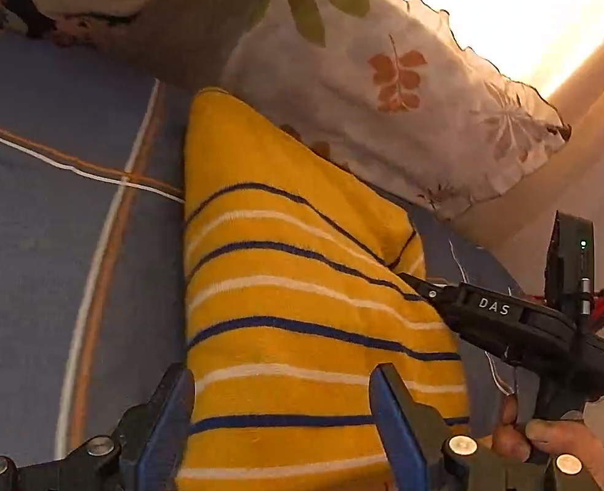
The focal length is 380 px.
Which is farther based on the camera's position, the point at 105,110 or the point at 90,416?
the point at 105,110

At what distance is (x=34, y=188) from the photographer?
191 millimetres

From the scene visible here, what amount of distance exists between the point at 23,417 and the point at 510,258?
89.4 cm

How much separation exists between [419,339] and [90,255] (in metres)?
0.197

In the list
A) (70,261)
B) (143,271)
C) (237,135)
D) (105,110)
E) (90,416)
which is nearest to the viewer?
(90,416)

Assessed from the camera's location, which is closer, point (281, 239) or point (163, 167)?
point (281, 239)

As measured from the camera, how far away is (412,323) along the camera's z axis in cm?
21.4

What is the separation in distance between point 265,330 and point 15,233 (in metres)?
0.153

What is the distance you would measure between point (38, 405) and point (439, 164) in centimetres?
50.8

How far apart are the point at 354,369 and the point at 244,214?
0.093 metres

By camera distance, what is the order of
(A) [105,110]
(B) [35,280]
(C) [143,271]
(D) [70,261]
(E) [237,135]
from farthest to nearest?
(A) [105,110], (E) [237,135], (C) [143,271], (D) [70,261], (B) [35,280]

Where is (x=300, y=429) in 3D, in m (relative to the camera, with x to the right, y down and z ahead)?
(0.000, 0.069, 0.132)

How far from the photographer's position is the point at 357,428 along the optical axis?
149 millimetres

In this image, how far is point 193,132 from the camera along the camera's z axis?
24.9 centimetres

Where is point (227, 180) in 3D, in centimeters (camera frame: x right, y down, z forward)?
(-4.1, -3.7, 20.8)

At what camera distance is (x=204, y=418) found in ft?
0.402

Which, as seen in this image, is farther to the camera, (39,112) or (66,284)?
(39,112)

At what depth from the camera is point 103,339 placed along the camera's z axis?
0.171m

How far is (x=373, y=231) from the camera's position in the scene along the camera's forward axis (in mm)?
281

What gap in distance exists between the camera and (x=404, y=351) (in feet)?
0.648

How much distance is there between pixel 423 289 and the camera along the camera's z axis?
0.787 feet

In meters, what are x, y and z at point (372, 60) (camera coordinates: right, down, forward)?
(0.074, -0.193, 0.359)

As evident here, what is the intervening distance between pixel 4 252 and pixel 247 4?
32.2cm
